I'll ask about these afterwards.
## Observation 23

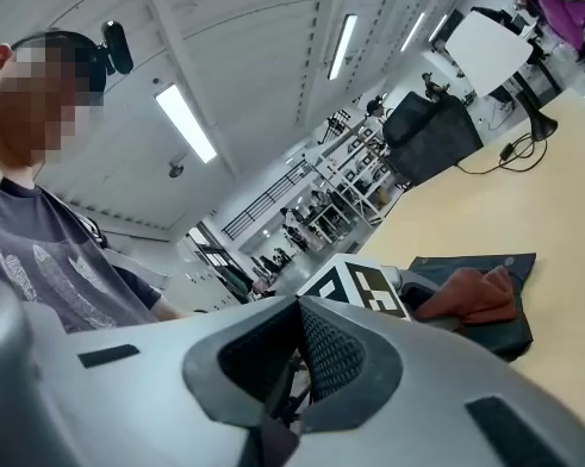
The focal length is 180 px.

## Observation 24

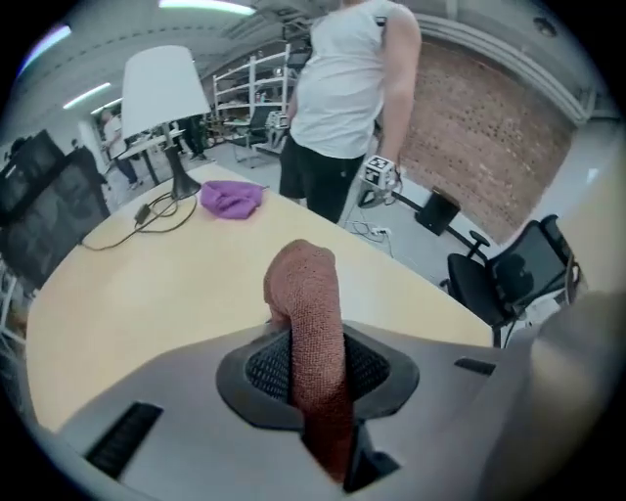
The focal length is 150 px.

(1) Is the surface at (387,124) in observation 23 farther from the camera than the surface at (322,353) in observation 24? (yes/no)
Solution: Yes
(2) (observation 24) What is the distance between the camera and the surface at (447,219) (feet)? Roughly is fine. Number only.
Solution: 5
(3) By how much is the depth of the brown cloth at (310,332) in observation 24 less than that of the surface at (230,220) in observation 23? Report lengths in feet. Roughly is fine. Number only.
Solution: 13
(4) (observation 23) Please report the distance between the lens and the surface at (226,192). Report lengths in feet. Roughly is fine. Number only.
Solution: 12
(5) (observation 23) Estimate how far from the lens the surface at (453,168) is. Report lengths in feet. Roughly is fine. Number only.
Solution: 2
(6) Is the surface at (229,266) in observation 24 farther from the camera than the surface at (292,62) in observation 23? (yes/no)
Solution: No
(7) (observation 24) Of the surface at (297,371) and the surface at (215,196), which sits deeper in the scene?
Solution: surface at (215,196)
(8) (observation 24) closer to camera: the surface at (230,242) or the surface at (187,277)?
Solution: surface at (187,277)
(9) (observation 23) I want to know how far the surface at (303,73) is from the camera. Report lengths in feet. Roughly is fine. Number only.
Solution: 8
